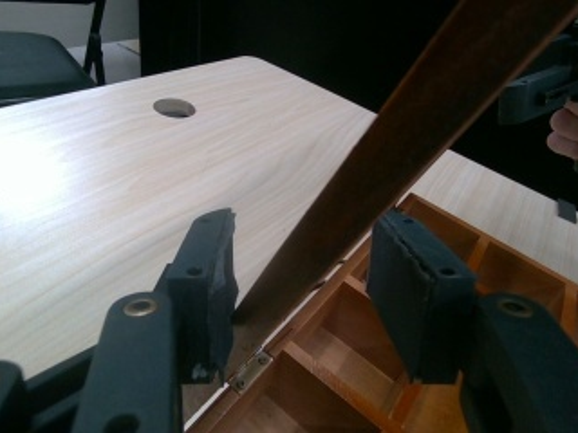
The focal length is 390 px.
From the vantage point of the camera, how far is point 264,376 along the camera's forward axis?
19.0cm

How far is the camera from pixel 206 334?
73mm

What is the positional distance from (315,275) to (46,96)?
1064 mm

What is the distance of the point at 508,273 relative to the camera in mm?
302

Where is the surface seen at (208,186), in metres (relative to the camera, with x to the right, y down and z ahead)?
(-0.075, -0.027, 0.358)

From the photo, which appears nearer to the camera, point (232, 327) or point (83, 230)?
point (232, 327)

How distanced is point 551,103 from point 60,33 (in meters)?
2.032

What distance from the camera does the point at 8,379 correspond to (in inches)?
1.99

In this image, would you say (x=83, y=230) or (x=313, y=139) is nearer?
(x=83, y=230)

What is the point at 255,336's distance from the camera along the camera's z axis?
0.091 m

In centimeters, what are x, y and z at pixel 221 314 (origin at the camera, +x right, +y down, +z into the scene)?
(-1.4, 2.0, 8.1)

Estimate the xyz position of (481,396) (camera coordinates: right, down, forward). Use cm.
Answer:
(3.2, 3.0, 6.7)

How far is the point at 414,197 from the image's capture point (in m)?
0.325

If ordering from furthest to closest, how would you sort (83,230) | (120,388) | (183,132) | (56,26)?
(56,26) → (183,132) → (83,230) → (120,388)

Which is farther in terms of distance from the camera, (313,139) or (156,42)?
(156,42)

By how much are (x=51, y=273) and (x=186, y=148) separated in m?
0.191

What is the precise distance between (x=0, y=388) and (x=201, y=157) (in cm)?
35.5

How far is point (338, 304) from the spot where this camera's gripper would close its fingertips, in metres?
0.145

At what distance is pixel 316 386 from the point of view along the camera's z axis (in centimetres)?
18.9

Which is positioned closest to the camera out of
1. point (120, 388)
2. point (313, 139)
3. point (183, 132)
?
point (120, 388)

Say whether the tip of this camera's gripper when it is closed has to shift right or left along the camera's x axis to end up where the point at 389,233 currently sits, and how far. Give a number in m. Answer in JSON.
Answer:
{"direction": "right", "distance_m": 0.020}

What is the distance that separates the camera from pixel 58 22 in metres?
1.669

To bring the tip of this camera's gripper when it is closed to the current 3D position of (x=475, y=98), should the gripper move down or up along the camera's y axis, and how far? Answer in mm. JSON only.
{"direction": "up", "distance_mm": 22}

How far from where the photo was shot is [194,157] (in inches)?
15.27

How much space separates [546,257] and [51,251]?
0.445 m

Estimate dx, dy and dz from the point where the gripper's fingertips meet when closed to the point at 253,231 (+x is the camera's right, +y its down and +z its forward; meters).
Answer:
(-0.032, 0.005, 0.215)

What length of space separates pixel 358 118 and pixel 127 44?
1.948m
